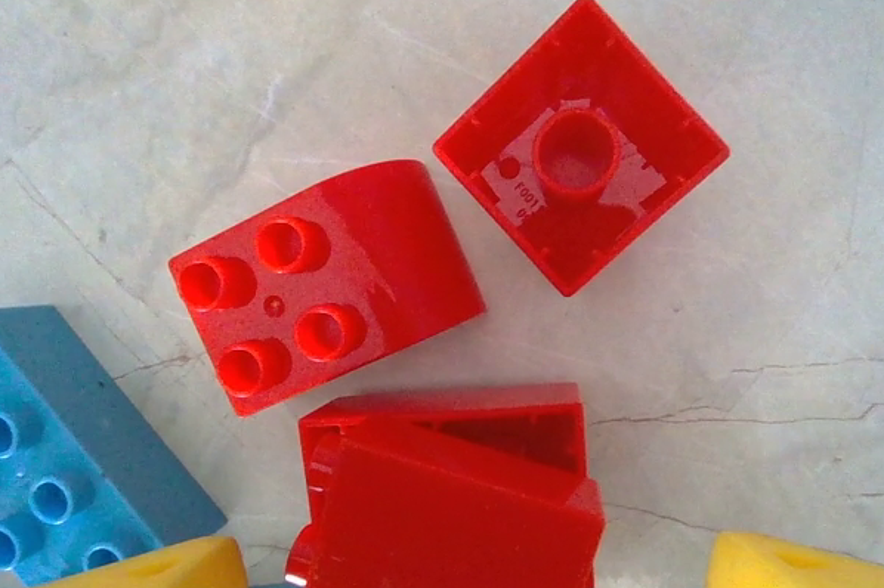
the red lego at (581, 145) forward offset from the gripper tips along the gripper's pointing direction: 3cm.
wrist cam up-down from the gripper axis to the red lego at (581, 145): Up by 6cm.
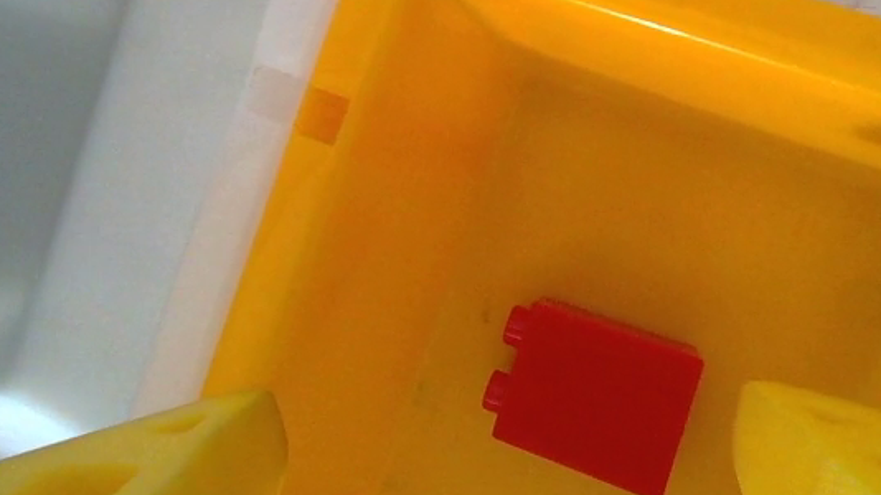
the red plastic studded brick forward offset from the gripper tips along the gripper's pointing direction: 4cm.
